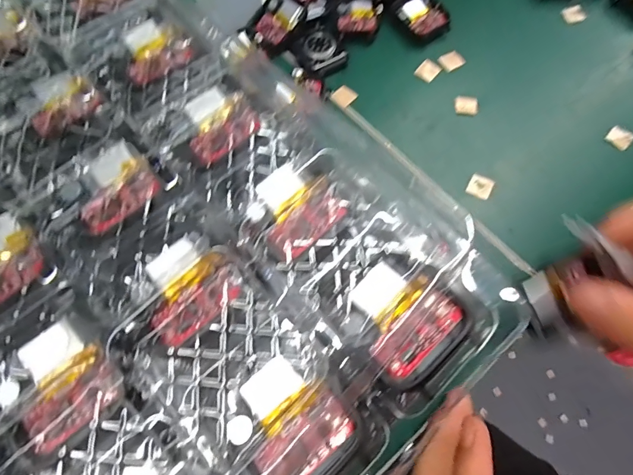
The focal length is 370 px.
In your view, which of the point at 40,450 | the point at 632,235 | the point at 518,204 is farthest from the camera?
the point at 518,204

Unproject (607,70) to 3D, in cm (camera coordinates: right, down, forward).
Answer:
(23.5, -13.5, 30.2)

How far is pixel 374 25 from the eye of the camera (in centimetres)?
29.8

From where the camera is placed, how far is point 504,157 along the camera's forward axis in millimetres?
293

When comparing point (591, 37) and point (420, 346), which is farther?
point (591, 37)

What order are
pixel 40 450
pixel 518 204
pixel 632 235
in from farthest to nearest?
pixel 518 204, pixel 632 235, pixel 40 450

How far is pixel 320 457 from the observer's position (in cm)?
10.9

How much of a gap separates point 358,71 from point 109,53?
0.19 m

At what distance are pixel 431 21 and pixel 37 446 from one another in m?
0.35

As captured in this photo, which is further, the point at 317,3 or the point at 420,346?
the point at 317,3

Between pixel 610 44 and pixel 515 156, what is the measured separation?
0.12 metres

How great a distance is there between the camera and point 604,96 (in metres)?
0.30

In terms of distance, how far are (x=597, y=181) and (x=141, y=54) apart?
1.057 ft

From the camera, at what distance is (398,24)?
0.985 feet

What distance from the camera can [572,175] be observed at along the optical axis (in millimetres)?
289

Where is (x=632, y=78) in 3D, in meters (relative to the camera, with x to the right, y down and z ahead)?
(0.249, -0.126, 0.294)

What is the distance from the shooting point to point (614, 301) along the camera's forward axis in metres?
0.17

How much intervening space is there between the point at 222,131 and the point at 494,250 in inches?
7.17

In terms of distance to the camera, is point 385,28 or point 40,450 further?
point 385,28

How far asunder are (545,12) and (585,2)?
30 mm

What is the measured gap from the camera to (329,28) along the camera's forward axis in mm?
301

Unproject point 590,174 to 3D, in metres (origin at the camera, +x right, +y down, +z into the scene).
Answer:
(0.212, -0.049, 0.288)

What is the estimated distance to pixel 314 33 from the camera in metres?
0.30
